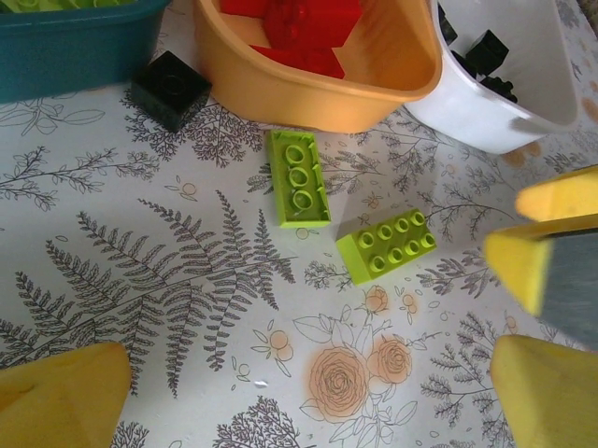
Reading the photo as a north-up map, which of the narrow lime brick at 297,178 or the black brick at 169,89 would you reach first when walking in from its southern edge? the narrow lime brick
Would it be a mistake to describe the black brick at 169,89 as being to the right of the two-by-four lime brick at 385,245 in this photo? yes
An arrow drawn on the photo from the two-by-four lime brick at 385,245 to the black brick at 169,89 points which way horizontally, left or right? left
